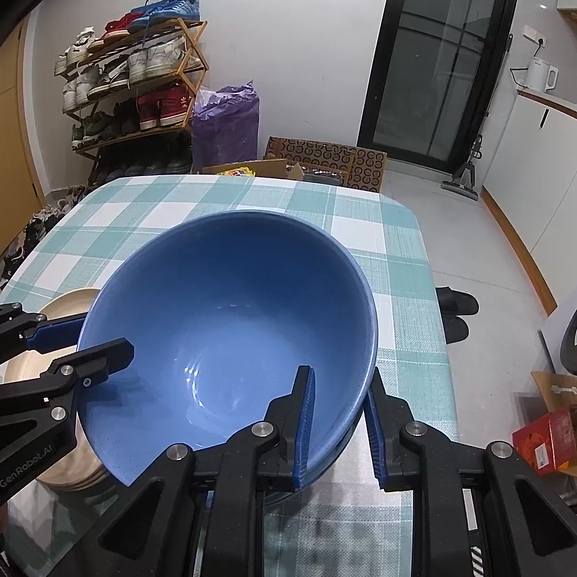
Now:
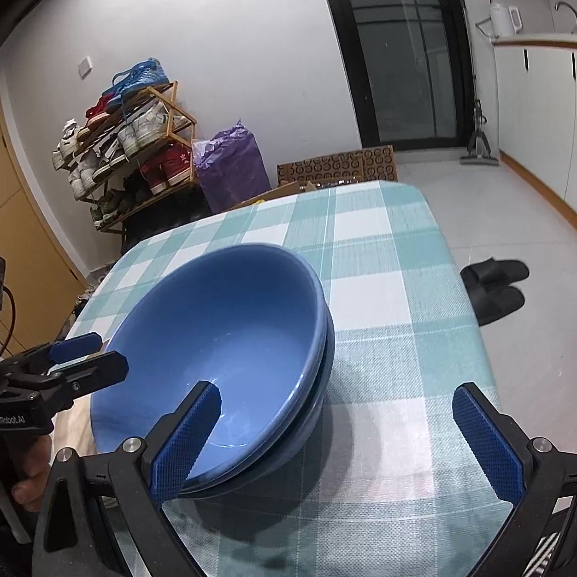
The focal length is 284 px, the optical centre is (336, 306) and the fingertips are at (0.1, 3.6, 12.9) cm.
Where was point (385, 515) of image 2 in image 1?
[360, 517]
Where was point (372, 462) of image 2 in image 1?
[350, 470]
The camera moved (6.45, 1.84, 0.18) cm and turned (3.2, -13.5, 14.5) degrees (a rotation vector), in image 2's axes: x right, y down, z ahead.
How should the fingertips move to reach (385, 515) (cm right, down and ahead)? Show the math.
Match in image 1: (360, 517)
Lens distortion: too large to triangulate
Depth by eye ≈ 14.7 cm
Right of the camera ≈ 3.2 cm
Down from the camera ≈ 13.6 cm
Offset = (right, down, depth) - fingertips = (3.2, 13.6, 14.7) - (0.1, 3.6, 12.9) = (3.1, 10.0, 1.8) cm
Between the fingers? no
